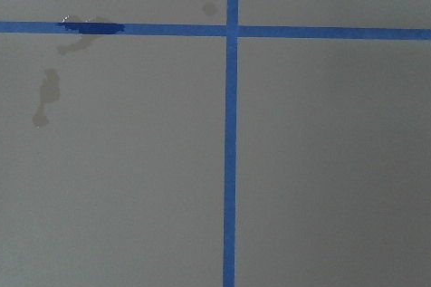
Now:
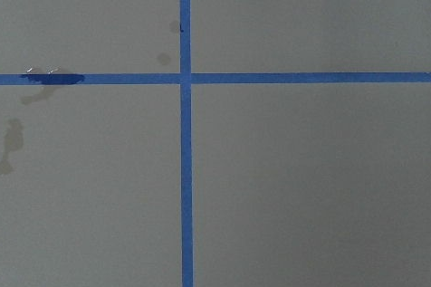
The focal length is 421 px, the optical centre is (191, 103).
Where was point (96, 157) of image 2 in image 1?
[135, 112]
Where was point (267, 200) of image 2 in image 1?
[315, 163]
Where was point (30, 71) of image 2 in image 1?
[67, 19]
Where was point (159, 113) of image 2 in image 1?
[203, 67]
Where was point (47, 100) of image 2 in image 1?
[85, 50]
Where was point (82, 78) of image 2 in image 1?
[122, 28]
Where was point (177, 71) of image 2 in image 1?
[224, 22]
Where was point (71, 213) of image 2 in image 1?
[109, 169]
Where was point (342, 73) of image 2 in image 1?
[402, 30]
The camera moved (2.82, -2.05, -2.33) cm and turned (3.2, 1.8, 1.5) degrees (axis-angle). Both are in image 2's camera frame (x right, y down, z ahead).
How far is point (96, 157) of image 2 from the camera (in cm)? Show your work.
In image 1: (135, 112)
Lens distortion: small
Without the rotation = (135, 112) rotated by (-3.2, -1.8, -1.5) degrees = (122, 137)
Disparity in x = 122 - 96 = 26 px
Pixels from centre = 122 - 191 = -69 px
Depth = (focal length * move right - pixels from centre * move ahead) / disparity = (421 * 2.82 - (-69) * (-2.33)) / 26 = (1187.22 - 160.77) / 26 = 1026.45 / 26 = 39.5 cm
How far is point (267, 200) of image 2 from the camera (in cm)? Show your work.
In image 1: (315, 163)
Lens distortion: small
Without the rotation = (315, 163) rotated by (-3.2, -1.8, -1.5) degrees = (304, 183)
Disparity in x = 304 - 267 = 37 px
Pixels from centre = 304 - 191 = 113 px
Depth = (focal length * move right - pixels from centre * move ahead) / disparity = (421 * 2.82 - 113 * (-2.33)) / 37 = (1187.22 - (-263.29)) / 37 = 1450.51 / 37 = 39.2 cm
